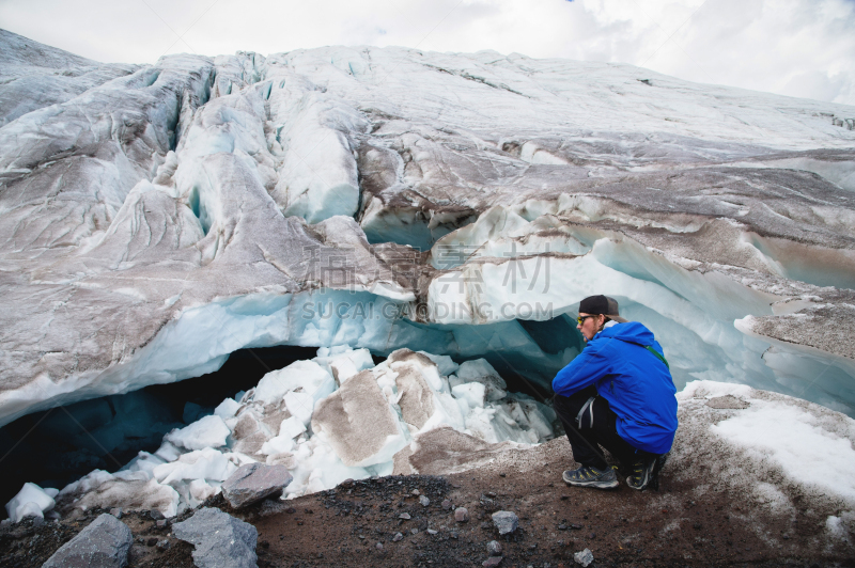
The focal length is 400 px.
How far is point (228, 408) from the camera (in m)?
5.121
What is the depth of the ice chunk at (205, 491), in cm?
387.7
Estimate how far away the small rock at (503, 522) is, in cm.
226.0
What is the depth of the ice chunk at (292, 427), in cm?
473.8
